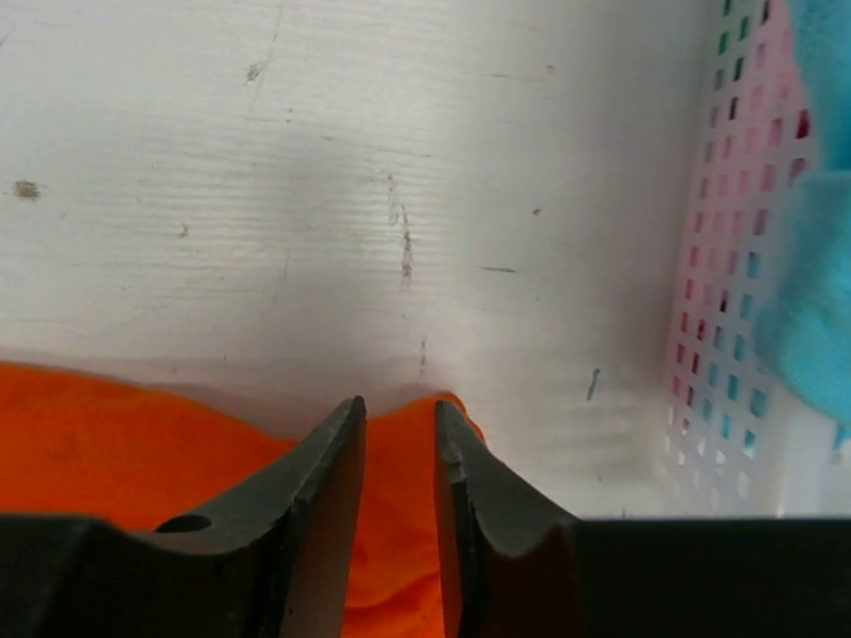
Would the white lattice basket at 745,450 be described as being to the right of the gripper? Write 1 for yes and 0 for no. 1
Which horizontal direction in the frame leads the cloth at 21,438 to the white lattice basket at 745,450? Right.
